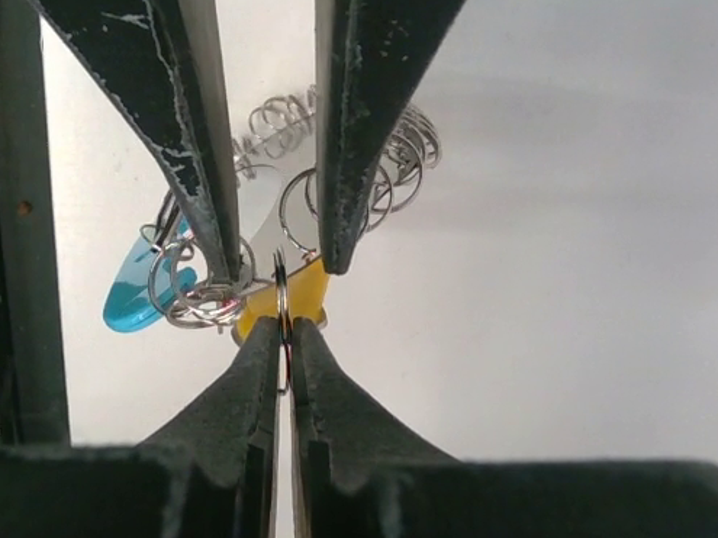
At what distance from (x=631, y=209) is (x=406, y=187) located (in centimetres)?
13.5

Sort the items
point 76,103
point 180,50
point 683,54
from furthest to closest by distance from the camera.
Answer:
point 683,54, point 76,103, point 180,50

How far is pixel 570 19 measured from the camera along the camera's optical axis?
327 mm

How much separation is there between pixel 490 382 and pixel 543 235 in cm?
10.0

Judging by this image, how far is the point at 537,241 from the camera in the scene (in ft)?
1.23

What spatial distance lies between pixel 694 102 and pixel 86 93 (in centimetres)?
32.3

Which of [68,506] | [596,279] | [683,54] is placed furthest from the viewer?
[596,279]

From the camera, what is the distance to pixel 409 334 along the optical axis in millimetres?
381

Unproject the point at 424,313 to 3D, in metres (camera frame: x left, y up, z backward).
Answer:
(-0.037, -0.027, -0.378)

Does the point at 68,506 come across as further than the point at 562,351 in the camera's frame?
No

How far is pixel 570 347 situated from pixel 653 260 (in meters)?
0.07

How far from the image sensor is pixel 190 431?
0.268 ft

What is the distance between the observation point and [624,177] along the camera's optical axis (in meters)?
0.37

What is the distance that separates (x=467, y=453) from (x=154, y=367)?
0.700 ft

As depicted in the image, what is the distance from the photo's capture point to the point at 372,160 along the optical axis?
0.10 m

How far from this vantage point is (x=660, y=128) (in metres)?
0.36

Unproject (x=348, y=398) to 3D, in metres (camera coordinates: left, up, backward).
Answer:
(0.002, -0.020, -0.097)

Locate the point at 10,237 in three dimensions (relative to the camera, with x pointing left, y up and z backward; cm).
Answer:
(19.0, 1.7, -32.1)

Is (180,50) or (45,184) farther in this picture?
(45,184)

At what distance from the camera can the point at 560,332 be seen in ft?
1.32

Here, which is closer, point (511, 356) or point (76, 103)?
point (76, 103)

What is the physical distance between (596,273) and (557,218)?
0.05m

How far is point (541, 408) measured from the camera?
0.42m
